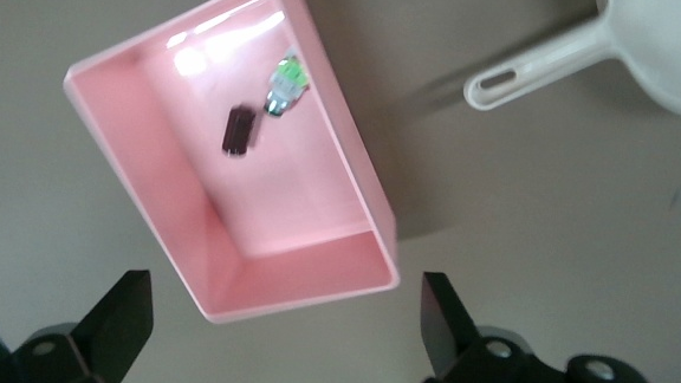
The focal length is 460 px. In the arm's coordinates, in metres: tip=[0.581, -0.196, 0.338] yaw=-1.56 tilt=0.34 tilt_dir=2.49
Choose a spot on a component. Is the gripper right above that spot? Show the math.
Component: at (283, 84)
Spot straight below the gripper: (377, 70)
Error right in the picture: about -0.093 m
Error up in the picture: about -0.011 m
Picture right, in the arm's axes = (cos(yaw), sin(yaw)) = (cos(-1.56), sin(-1.56)) = (0.011, -1.000)
Picture up, in the arm's axes = (-sin(yaw), cos(yaw)) = (1.000, 0.011)
Move = error right * picture right + error up * picture up = -0.093 * (0.011, -1.000) + (-0.011) * (1.000, 0.011) = (-0.012, 0.093) m
Goal = tip + move = (0.581, -0.196) + (-0.012, 0.093) = (0.569, -0.103) m
Distance to move = sqrt((-0.012)^2 + 0.093^2) = 0.094 m
Lined up (within 0.02 m)? 0.094 >= 0.02, so no
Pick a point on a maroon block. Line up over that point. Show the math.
Maroon block: at (238, 130)
Spot straight below the gripper: (377, 70)
Error right in the picture: about -0.152 m
Error up in the picture: about -0.070 m
Picture right, in the arm's axes = (cos(yaw), sin(yaw)) = (cos(-1.56), sin(-1.56)) = (0.011, -1.000)
Picture up, in the arm's axes = (-sin(yaw), cos(yaw)) = (1.000, 0.011)
Move = error right * picture right + error up * picture up = -0.152 * (0.011, -1.000) + (-0.070) * (1.000, 0.011) = (-0.072, 0.151) m
Goal = tip + move = (0.581, -0.196) + (-0.072, 0.151) = (0.509, -0.045) m
Distance to move = sqrt((-0.072)^2 + 0.151^2) = 0.167 m
Already lined up (within 0.02 m)? 0.167 >= 0.02, so no
